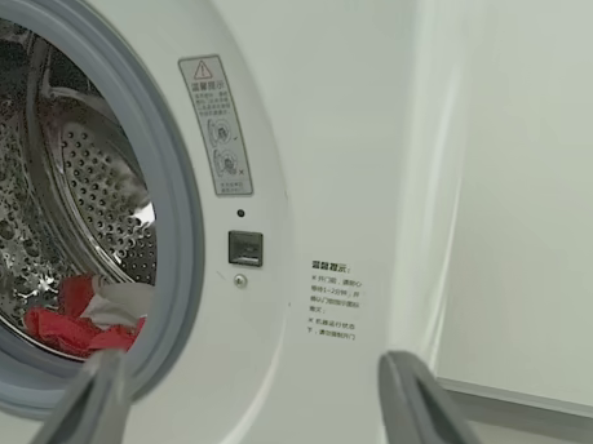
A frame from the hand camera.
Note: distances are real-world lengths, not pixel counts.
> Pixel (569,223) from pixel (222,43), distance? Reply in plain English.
The straight-line distance between pixel (569,223) and pixel (222,43) is 68.0 cm.
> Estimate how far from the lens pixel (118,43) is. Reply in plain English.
From where the picture was taken, pixel (118,43) is about 38.8 cm away.
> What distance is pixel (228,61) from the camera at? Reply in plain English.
Looking through the camera, pixel (228,61) is about 36.7 cm away.
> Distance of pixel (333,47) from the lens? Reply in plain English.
The photo places pixel (333,47) at a depth of 34.1 cm.
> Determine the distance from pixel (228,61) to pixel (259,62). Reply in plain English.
As the crow flies, pixel (228,61) to pixel (259,62) is 2.3 cm.
